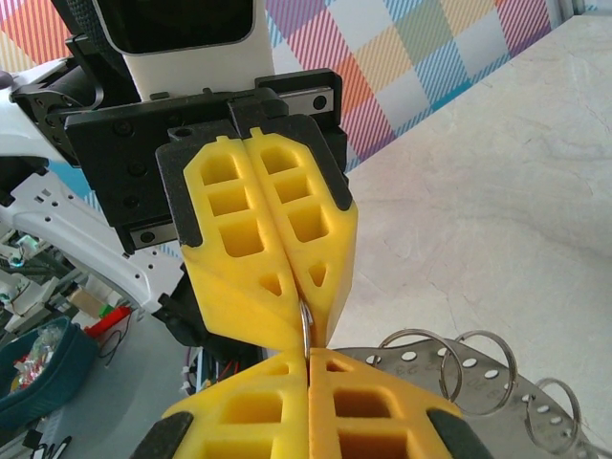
- camera range to the spot at 446,156 (cm): 58.0
- distance camera to the spot at 221,340 (cm): 48.7
- the spot at 173,216 vs the spot at 379,47 nearer camera: spot at 173,216
- lens-to-spot at 125,405 distance (cm): 60.3
- the spot at 193,129 ↔ the spot at 379,47 distance (cm): 65.0
- the spot at 193,129 depth estimate (cm): 12.2
- the spot at 294,207 camera distance (cm): 10.6
